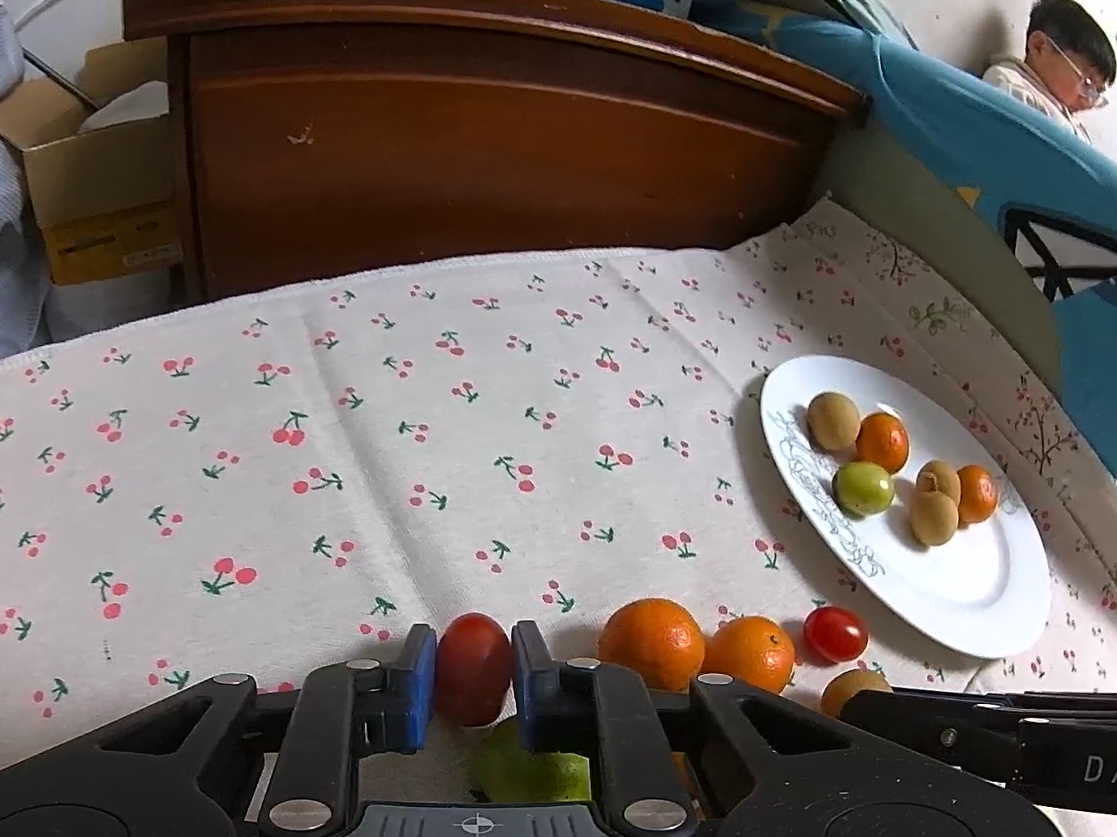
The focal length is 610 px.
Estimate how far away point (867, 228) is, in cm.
35.0
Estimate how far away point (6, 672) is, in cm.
14.1
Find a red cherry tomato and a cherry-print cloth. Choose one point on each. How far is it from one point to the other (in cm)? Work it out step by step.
Red cherry tomato: at (474, 676), depth ≈ 14.2 cm
Cherry-print cloth: at (316, 460), depth ≈ 21.6 cm
Gap across the image ≈ 8.1 cm
Depth gap = 21.6 - 14.2 = 7.4 cm
Total distance = √(gap across the image² + depth gap²) = √(8.1² + 7.4²) = 11.0 cm
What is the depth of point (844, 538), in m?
0.22
